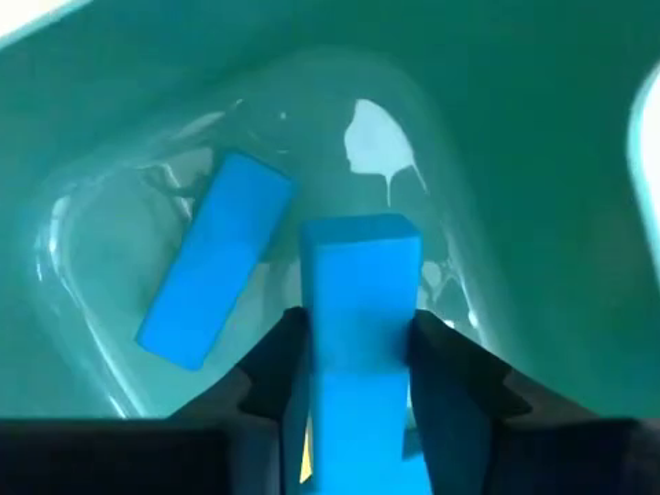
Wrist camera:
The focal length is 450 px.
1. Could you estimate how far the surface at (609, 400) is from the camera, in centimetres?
Estimated at 12.7 cm.
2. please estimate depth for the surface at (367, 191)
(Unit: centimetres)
The depth is 15.8 cm.
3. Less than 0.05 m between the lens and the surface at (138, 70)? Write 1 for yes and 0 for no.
0
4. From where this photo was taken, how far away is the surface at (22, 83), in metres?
I'd estimate 0.075 m.
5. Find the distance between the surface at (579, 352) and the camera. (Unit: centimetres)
Its depth is about 13.0 cm.
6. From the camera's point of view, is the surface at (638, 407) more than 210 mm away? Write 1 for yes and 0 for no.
0
